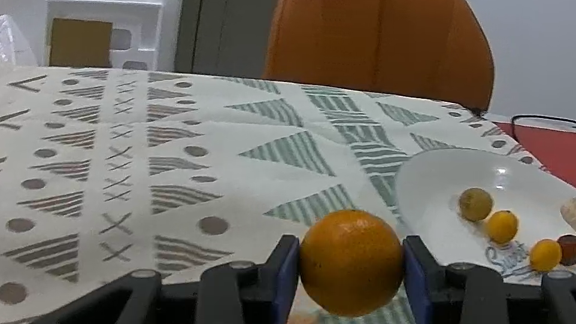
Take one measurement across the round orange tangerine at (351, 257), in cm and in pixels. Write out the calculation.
Actual span ≈ 3.5 cm
Endpoints: (351, 209), (351, 317)
Span in pixels = 317 - 209 = 108 px
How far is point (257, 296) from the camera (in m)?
0.099
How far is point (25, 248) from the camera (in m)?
0.199
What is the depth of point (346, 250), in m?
0.133
